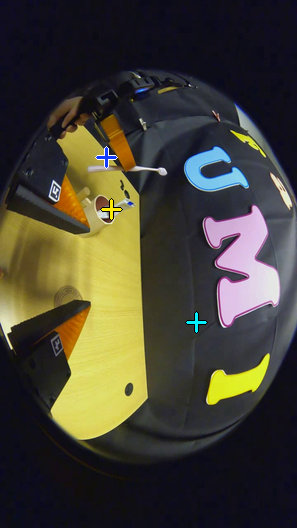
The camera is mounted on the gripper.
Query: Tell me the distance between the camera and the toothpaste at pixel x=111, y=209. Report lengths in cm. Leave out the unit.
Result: 26.4
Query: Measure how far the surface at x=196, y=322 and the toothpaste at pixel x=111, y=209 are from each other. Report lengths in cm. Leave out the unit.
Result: 42.6
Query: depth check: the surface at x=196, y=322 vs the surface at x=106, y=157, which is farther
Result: surface at x=106, y=157
